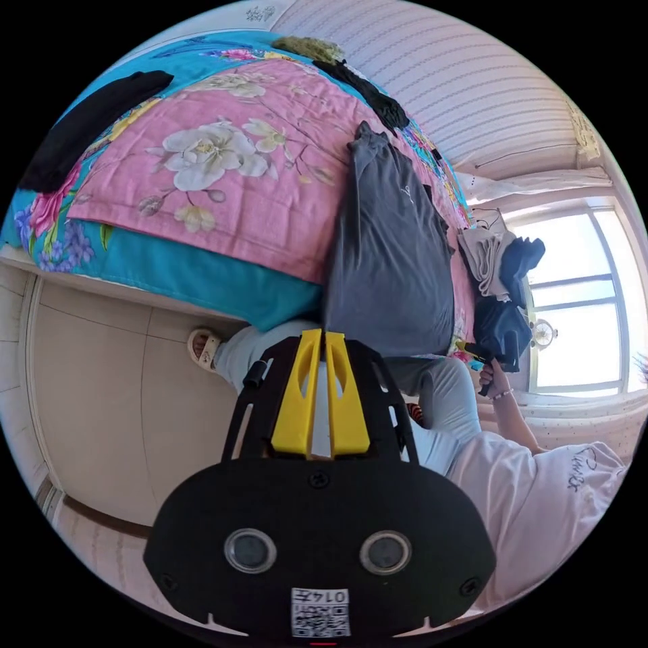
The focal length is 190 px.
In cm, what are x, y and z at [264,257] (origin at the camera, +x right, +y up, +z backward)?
(-6.8, 7.8, -19.1)

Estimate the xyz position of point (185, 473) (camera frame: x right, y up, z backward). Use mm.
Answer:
(-525, -530, -457)

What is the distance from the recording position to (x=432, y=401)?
1.621ft

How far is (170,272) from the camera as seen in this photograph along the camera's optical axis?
6.29 inches

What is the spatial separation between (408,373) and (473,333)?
355 millimetres

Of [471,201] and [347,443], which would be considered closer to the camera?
[347,443]

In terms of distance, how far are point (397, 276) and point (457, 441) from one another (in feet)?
1.207

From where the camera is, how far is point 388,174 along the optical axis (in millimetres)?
329

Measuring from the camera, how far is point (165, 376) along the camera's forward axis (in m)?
0.473

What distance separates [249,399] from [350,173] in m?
0.344

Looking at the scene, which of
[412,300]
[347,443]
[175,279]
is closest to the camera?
[347,443]

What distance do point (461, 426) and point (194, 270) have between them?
60.2 centimetres

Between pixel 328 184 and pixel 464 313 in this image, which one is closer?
pixel 328 184

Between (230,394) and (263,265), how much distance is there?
575 mm

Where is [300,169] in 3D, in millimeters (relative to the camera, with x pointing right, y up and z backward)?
(-36, 213, -197)

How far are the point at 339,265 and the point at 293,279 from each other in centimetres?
5.9

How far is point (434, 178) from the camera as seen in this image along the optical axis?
60.9 centimetres

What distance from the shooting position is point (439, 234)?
0.472m

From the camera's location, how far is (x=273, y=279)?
0.211m

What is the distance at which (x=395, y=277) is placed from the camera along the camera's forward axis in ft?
0.989

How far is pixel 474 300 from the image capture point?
682 millimetres

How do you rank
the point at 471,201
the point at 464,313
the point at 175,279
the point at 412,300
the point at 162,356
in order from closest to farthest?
the point at 175,279, the point at 412,300, the point at 162,356, the point at 464,313, the point at 471,201

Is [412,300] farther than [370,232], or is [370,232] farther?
[412,300]
